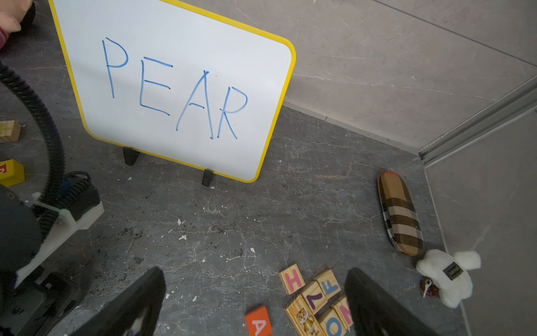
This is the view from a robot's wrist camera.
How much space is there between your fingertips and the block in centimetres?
roughly 21.4 cm
